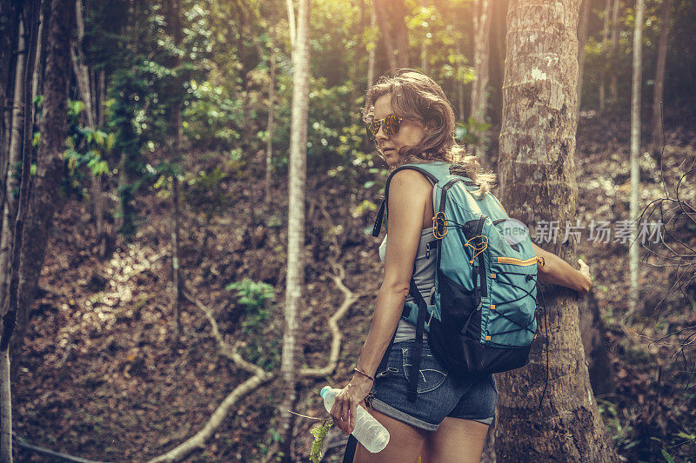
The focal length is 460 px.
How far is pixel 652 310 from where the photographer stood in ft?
23.7

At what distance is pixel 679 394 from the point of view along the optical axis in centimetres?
468

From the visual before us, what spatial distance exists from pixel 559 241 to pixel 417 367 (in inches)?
48.0

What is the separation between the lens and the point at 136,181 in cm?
1039

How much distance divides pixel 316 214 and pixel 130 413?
5.80m

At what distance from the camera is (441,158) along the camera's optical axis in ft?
6.19

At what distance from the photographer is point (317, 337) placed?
816cm

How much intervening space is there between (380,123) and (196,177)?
10.3m

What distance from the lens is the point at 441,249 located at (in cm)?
163

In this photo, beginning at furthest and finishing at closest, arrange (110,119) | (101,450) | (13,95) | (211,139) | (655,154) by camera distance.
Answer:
(211,139), (655,154), (110,119), (101,450), (13,95)

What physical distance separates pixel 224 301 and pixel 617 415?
6.81 meters

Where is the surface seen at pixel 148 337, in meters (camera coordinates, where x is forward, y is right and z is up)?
(8.82, -3.81, -2.02)

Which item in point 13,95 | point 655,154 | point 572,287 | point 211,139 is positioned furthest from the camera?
point 211,139

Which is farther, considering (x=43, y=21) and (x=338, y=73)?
(x=338, y=73)

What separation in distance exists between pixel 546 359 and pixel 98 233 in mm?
10807

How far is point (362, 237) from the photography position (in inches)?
417

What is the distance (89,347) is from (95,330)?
45 cm

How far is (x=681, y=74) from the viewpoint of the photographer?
1334cm

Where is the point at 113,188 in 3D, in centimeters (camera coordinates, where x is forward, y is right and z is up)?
(1192, -604, 112)

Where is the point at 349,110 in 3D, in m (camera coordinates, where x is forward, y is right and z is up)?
(12.11, 0.03, 3.17)

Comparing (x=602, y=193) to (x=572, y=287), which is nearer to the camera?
(x=572, y=287)

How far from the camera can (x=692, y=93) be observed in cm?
1284

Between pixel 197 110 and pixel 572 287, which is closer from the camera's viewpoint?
pixel 572 287
